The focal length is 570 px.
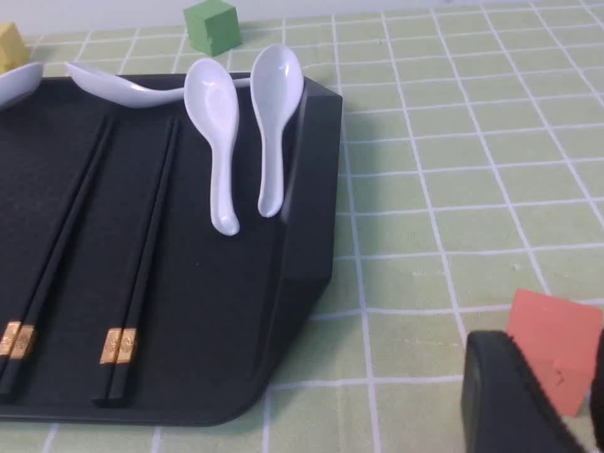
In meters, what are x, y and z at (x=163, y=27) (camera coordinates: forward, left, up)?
(0.567, 0.134, 0.193)

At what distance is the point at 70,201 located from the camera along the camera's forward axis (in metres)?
0.384

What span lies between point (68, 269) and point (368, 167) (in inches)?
7.80

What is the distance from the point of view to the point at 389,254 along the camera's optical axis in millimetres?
328

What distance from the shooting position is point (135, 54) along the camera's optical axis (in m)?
0.534

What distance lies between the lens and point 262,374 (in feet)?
0.875

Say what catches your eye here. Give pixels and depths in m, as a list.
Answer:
- orange-red cube [556,340]: 0.239 m

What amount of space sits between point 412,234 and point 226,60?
27.1 centimetres

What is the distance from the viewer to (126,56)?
1.743 feet

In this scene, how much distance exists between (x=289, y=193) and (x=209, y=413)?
0.137 m

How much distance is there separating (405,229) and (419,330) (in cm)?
7.4

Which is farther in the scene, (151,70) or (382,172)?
(151,70)

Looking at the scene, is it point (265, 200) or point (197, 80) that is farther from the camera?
point (197, 80)

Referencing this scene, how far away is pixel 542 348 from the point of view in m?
0.238

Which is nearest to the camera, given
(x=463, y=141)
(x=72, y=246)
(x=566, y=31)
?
(x=72, y=246)

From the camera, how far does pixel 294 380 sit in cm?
27.4

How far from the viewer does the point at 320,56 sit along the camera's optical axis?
507 mm

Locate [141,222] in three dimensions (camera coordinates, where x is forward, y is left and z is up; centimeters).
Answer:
(36.1, 10.0, 0.2)
